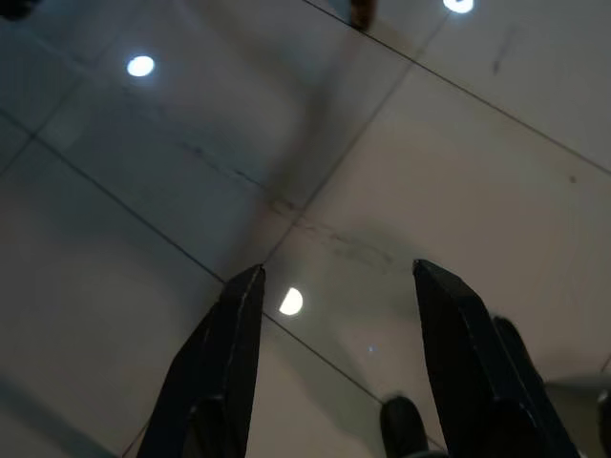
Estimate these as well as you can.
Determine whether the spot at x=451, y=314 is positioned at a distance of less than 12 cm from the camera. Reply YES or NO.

YES

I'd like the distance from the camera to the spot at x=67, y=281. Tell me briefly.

Its depth is about 83.2 cm.

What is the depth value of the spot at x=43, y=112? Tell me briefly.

The depth is 87.7 cm.

